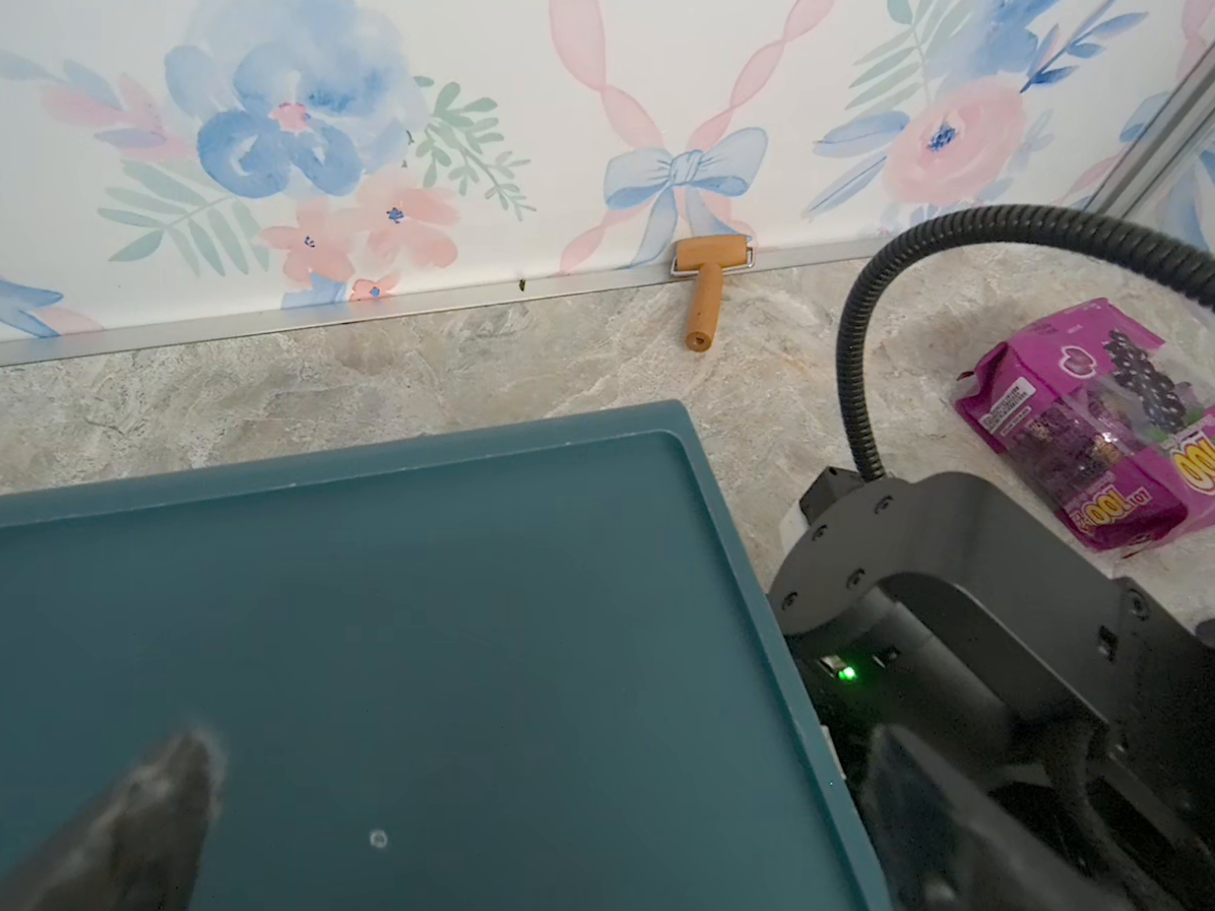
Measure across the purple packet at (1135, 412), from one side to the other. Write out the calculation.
Actual span ≈ 13.9 cm
Edges: (1046, 497), (1187, 363)
Apparent span = √((1187 − 1046)² + (497 − 363)²) = 195 px
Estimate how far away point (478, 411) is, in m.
0.481
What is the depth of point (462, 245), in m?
0.554
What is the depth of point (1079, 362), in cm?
47.4
